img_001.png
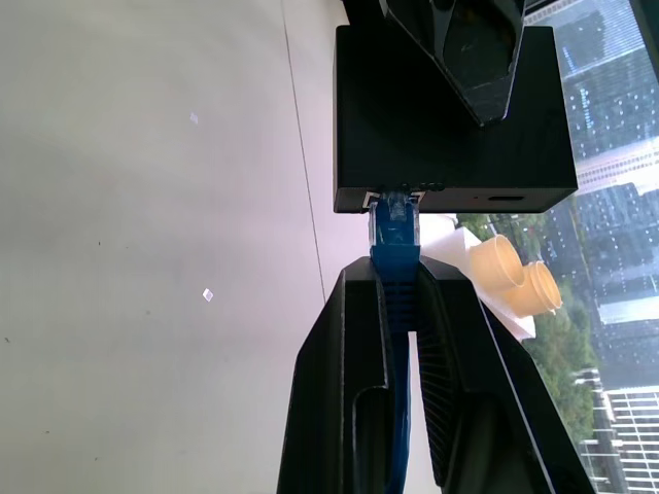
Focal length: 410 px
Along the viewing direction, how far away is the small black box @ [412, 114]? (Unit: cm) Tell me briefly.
Estimated at 9 centimetres.
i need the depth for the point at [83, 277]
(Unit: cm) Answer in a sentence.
I'd say 17 centimetres.
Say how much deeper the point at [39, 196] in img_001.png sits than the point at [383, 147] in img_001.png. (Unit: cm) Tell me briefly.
Roughly 7 centimetres.
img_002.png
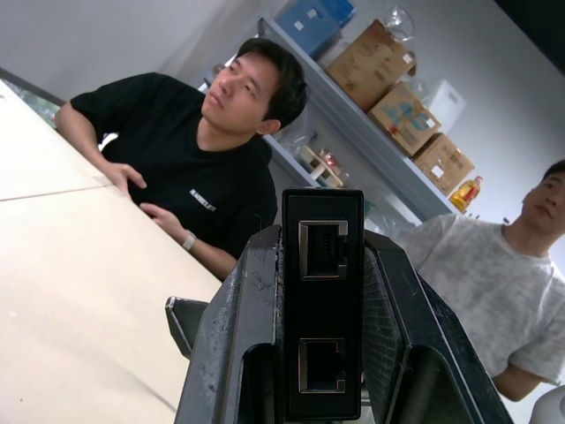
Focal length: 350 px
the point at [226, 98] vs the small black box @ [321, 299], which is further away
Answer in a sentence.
It would be the point at [226, 98].
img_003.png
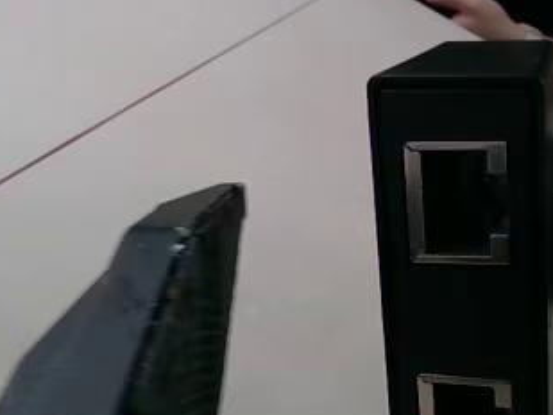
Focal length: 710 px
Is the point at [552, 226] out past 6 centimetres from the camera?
yes
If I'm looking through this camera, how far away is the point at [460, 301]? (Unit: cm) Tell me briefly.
9 centimetres or so.
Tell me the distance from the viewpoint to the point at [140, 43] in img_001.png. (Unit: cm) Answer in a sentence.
I'd estimate 24 centimetres.
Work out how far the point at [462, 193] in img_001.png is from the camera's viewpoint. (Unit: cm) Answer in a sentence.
Its depth is about 9 centimetres.
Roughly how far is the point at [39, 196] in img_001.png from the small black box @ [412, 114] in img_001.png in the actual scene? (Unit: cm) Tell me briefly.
~15 centimetres
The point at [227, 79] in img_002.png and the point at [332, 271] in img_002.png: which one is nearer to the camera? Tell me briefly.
Looks like the point at [332, 271] in img_002.png.
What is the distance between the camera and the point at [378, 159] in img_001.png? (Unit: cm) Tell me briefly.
9 centimetres, roughly.
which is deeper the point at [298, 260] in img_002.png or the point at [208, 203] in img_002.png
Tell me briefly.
Probably the point at [208, 203] in img_002.png.
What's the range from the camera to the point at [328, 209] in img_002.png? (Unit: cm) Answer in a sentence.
The camera is 8 centimetres from the point at [328, 209] in img_002.png.
